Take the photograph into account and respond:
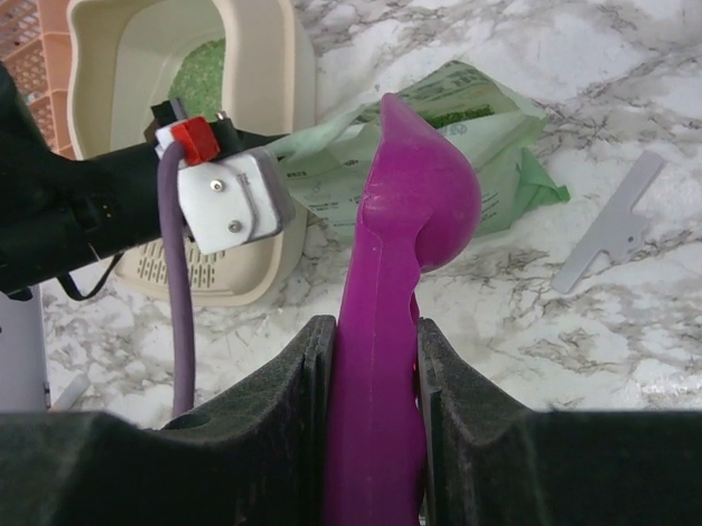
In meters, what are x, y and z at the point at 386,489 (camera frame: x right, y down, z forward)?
(0.008, 0.047, 0.101)

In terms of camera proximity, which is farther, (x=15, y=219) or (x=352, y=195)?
(x=352, y=195)

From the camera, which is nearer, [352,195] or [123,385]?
[352,195]

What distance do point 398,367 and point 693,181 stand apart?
1.367 feet

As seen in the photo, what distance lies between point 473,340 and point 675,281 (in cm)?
19.7

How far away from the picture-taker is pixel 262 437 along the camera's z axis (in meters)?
0.07

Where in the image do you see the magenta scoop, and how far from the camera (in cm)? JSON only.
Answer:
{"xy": [399, 318], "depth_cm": 12.9}

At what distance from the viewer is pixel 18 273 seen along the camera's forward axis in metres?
0.27

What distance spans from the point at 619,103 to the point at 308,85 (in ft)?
1.06

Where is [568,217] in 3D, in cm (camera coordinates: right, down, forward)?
(21.0, -4.4, 45.2)

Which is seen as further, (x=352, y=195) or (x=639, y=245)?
(x=639, y=245)

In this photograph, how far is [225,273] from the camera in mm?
534

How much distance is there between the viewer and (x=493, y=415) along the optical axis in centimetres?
7.3

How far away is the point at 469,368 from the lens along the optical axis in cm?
9.8

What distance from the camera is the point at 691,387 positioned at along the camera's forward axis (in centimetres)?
40.3

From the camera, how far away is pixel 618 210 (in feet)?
1.40

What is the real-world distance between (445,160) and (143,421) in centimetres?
71.1

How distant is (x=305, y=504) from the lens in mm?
90
